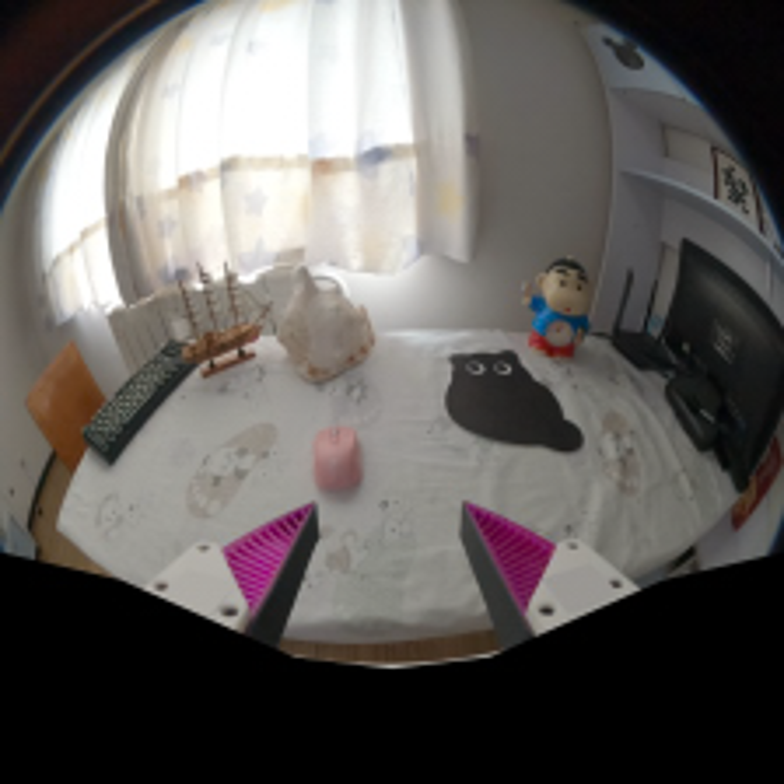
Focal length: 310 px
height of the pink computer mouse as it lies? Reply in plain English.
It stands 1.4 inches high.
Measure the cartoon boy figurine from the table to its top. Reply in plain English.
Its top is 8.3 inches up.
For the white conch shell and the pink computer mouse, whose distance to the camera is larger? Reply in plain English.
The white conch shell is the farther one.
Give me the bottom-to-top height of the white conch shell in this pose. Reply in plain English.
It's 6.2 inches tall.
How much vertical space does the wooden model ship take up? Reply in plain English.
It's 3.6 inches tall.
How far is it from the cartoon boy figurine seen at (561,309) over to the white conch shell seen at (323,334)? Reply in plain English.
Around 18.7 inches.
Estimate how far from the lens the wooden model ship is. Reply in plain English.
Close to 21.6 inches.
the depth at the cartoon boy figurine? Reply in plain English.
It's roughly 21.5 inches from the lens.
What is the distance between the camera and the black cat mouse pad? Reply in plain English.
21.1 inches.
